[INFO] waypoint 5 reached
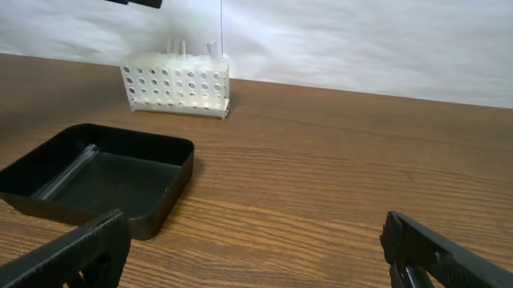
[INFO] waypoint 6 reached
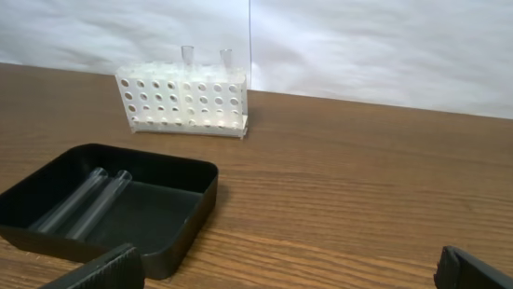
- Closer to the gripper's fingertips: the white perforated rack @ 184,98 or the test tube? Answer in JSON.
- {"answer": "test tube"}
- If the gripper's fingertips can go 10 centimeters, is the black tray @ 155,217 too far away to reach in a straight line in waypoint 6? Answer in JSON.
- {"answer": true}
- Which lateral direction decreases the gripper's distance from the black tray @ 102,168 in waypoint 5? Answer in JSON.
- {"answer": "left"}
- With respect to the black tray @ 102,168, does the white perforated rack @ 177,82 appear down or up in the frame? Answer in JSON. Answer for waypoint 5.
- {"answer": "up"}
